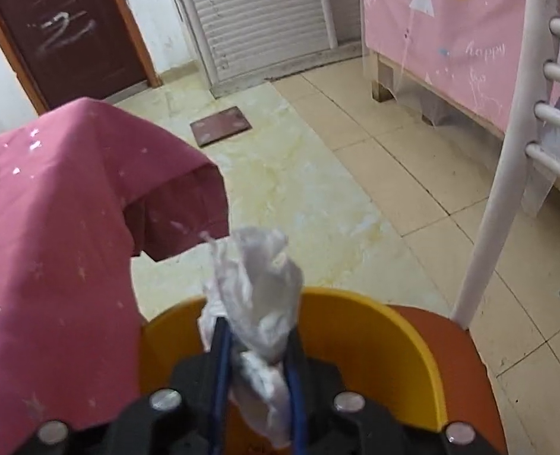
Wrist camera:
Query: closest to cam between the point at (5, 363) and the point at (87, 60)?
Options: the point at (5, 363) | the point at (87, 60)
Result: the point at (5, 363)
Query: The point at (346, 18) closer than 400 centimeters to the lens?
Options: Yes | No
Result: Yes
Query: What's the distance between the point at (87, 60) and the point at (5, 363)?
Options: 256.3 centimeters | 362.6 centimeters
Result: 256.3 centimeters
